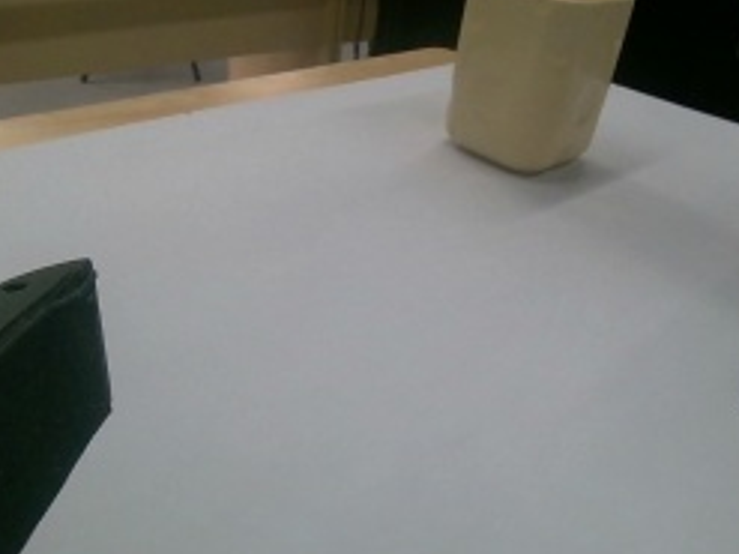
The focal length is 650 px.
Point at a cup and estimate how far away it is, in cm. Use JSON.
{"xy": [546, 19], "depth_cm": 37.1}
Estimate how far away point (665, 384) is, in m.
0.267
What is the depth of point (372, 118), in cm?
49.0
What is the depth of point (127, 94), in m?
2.406
